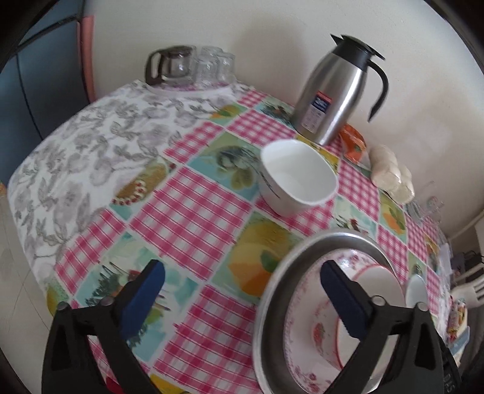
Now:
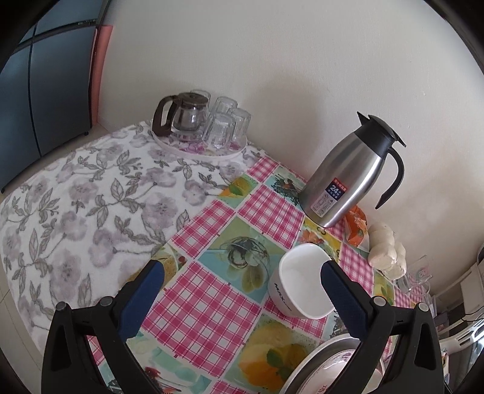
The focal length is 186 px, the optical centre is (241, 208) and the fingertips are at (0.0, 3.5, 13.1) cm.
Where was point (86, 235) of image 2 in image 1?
[89, 165]
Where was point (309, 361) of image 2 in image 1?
[302, 252]
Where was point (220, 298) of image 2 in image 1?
[208, 195]
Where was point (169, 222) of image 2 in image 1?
[162, 141]
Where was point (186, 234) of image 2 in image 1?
[176, 147]
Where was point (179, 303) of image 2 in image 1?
[167, 201]
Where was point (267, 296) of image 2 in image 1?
[258, 195]
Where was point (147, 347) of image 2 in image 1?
[134, 248]
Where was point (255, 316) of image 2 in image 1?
[245, 212]
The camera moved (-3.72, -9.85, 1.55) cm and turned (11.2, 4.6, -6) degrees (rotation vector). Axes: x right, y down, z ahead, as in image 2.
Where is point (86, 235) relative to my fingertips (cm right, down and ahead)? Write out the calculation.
In image 1: (89, 165)
Lens distortion: too large to triangulate
Depth by eye: about 20.9 cm
Right of the camera: about -23.6 cm
Down from the camera: about 4.1 cm
Offset = (right, down, depth) - fingertips = (-23.6, 4.1, 20.9) - (0.0, 3.5, 13.1) = (-23.6, 0.6, 7.8) cm
Would closing now pinch that exact spot? no
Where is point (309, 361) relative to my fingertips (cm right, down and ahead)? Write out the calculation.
In image 1: (302, 252)
Lens distortion: too large to triangulate
Depth by eye: about 15.1 cm
Right of the camera: about 7.9 cm
Down from the camera: about 17.9 cm
Offset = (right, down, depth) - fingertips = (7.9, 17.9, 15.1) - (0.0, 3.5, 13.1) = (7.9, 14.4, 2.0) cm
Would closing now pinch that exact spot? no
